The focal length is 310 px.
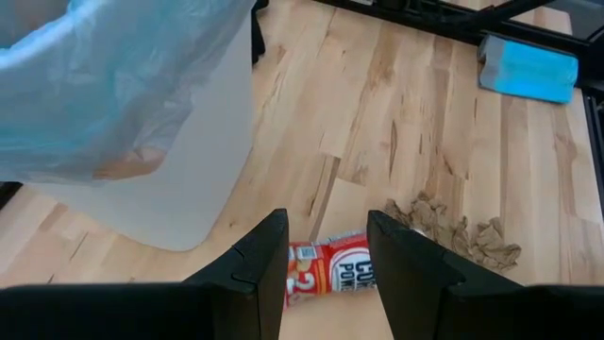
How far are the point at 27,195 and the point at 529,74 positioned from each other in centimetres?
75.2

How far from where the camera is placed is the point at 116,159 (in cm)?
13.1

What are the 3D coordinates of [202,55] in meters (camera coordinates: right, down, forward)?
(-0.053, -0.061, 0.158)

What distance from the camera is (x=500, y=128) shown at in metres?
0.48

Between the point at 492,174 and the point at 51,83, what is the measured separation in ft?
1.60

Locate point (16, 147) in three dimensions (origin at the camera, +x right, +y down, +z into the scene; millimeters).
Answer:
(-104, -9, 110)

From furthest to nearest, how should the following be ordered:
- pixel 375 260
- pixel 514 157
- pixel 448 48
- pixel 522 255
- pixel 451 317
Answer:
pixel 448 48 → pixel 514 157 → pixel 522 255 → pixel 375 260 → pixel 451 317

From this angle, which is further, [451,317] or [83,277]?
[83,277]

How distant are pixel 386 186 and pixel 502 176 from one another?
176 millimetres

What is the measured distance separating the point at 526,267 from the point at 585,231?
11.1 cm

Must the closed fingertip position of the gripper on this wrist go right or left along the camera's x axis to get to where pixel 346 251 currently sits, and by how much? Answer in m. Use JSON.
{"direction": "right", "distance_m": 0.034}

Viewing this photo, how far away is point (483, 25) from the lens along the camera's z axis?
1.754 ft

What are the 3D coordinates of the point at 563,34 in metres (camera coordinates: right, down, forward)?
(0.471, -0.252, 0.551)

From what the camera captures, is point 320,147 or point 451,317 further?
point 320,147

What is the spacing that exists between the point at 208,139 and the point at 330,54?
1.111 feet

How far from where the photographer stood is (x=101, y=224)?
1.180 ft

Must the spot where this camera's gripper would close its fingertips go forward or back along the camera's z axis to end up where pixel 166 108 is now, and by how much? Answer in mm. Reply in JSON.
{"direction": "forward", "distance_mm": 34}

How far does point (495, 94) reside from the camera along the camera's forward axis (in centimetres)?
50.8

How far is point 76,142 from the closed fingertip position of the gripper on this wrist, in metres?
0.10

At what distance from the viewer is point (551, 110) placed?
0.50m

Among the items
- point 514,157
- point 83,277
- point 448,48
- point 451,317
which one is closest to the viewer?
point 451,317

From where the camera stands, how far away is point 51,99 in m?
0.11

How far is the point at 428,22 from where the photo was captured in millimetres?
553

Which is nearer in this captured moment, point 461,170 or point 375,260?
point 375,260

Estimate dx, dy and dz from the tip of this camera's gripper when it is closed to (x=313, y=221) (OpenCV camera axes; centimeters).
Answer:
(0.2, 4.2, 27.6)

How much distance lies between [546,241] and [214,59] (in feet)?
1.51

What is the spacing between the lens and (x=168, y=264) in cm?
34.7
